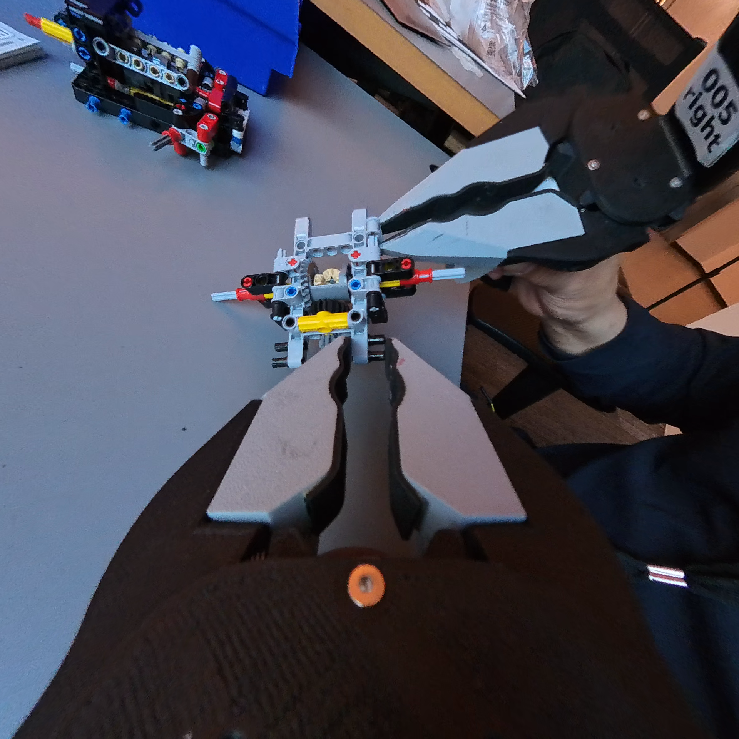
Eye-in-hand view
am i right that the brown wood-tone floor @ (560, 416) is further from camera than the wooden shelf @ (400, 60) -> Yes.
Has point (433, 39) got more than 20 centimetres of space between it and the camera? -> Yes.
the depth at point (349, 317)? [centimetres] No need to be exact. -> 14 centimetres.
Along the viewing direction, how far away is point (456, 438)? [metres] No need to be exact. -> 0.08 metres.
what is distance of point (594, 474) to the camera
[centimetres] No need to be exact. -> 24 centimetres.
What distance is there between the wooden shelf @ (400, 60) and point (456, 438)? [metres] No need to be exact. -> 0.51 metres.
